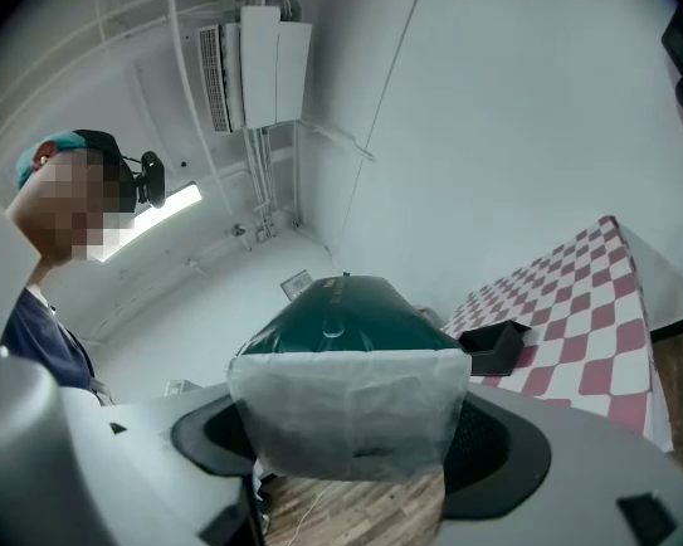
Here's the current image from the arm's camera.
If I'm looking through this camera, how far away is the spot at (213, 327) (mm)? The spot at (213, 327) lies at roughly 2329 mm from the camera.
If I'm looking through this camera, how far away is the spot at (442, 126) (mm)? The spot at (442, 126) lies at roughly 837 mm from the camera.
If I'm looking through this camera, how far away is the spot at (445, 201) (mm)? The spot at (445, 201) lies at roughly 1082 mm from the camera.
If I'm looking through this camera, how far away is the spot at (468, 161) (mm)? The spot at (468, 161) lies at roughly 833 mm from the camera.
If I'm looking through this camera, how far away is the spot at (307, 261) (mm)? The spot at (307, 261) lies at roughly 2991 mm from the camera.
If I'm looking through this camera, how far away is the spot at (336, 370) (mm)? The spot at (336, 370) lies at roughly 76 mm from the camera.
